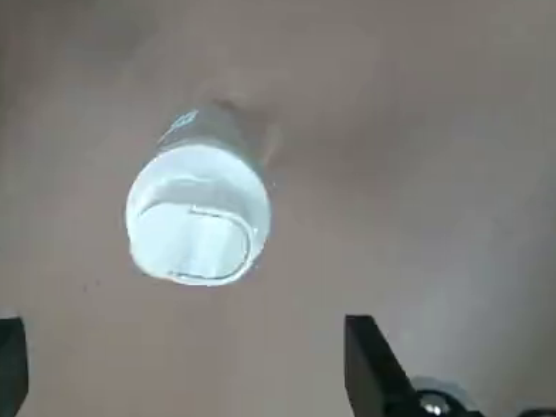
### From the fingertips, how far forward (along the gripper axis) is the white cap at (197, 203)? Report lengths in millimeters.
44 mm

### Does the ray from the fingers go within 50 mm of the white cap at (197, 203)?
Yes

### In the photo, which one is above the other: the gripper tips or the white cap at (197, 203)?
The white cap at (197, 203)

